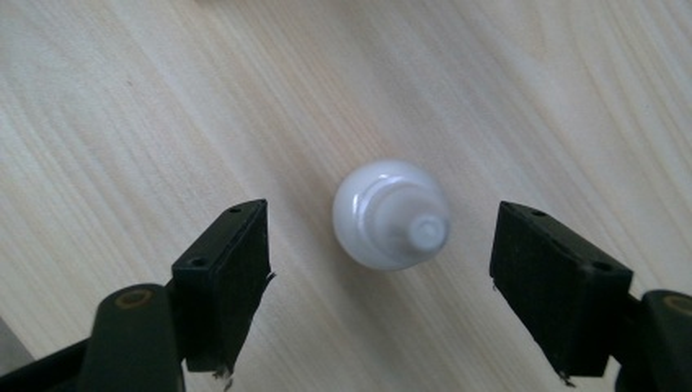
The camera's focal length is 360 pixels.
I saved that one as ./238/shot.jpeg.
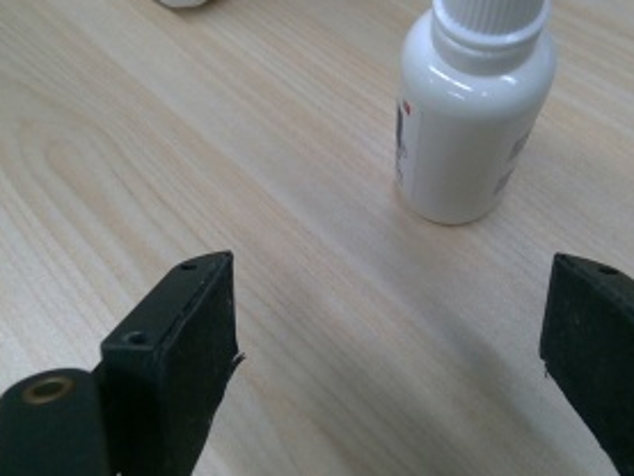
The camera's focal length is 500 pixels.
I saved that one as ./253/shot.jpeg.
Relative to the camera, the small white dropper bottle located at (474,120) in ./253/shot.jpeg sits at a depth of 4 inches.
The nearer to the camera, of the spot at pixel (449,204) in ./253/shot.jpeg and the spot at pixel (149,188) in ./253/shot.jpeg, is the spot at pixel (449,204) in ./253/shot.jpeg.
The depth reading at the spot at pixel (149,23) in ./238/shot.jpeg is 5 inches.
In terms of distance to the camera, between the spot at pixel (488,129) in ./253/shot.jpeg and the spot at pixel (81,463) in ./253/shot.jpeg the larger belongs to the spot at pixel (488,129) in ./253/shot.jpeg.
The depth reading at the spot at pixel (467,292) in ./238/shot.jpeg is 6 inches.
